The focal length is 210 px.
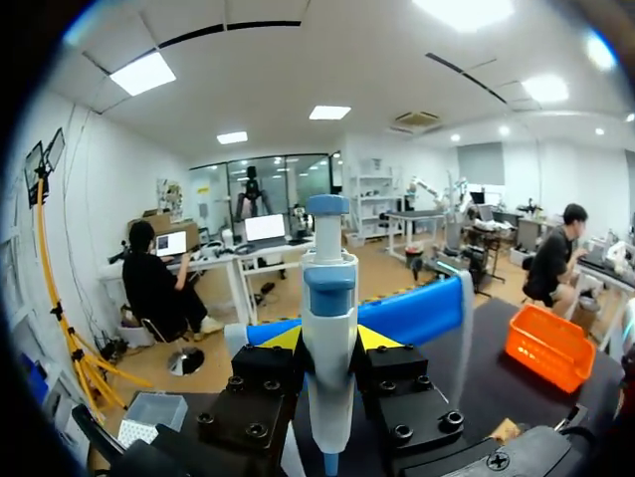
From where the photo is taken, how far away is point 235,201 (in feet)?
17.720

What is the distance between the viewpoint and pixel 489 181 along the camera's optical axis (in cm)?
407.4

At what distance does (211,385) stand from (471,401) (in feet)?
5.047

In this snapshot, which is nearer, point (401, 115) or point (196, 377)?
point (196, 377)

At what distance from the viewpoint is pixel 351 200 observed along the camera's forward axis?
478.1 cm

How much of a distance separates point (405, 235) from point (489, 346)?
15.467 ft

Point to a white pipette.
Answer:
(327, 288)

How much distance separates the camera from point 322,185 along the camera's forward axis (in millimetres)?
5920

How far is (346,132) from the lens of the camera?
4.370 meters

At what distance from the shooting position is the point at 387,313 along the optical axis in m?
0.199

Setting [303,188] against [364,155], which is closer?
[364,155]

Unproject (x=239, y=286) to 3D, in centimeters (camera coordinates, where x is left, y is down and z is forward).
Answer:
(72.7, 43.5, 183.3)

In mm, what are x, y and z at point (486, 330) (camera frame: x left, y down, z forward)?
(-480, 257, 418)

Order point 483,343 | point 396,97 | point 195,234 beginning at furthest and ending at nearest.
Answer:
point 195,234
point 396,97
point 483,343

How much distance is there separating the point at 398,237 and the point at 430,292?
4.769m

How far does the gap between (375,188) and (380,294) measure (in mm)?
3079

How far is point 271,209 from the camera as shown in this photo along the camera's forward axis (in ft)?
9.867

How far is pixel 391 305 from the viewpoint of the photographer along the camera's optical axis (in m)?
0.203
